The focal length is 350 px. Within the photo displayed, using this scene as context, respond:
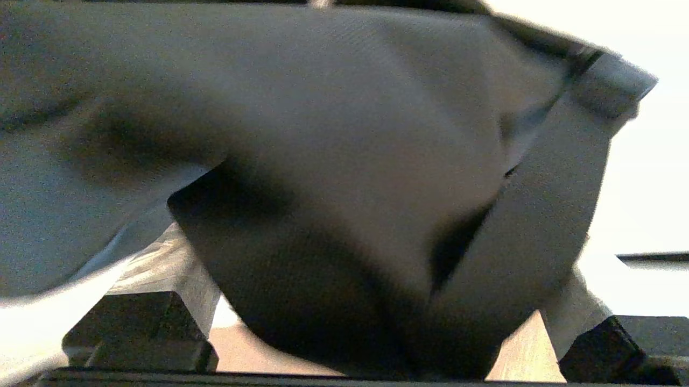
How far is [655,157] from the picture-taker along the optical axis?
1.265ft

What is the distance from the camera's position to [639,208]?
36.5 centimetres

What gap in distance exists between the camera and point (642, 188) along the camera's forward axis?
372mm

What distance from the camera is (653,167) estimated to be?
0.38m

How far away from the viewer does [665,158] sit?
1.277ft

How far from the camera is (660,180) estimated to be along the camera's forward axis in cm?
38.0

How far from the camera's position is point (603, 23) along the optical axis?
39.2cm

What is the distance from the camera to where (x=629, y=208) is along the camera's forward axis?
1.188 feet
